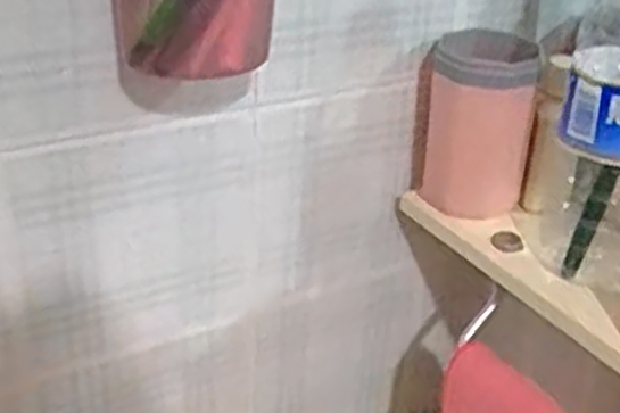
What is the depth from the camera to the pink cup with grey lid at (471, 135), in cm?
56.8
